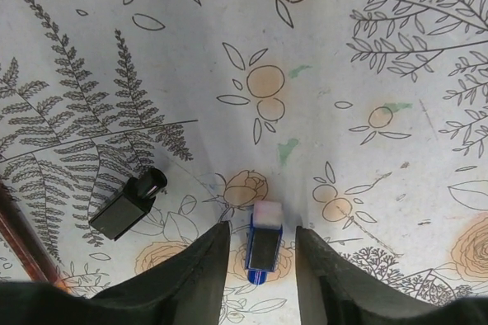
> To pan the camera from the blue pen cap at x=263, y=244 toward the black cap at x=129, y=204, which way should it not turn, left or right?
Right.
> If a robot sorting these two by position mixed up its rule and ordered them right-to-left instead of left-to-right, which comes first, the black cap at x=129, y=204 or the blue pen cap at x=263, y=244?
The blue pen cap.
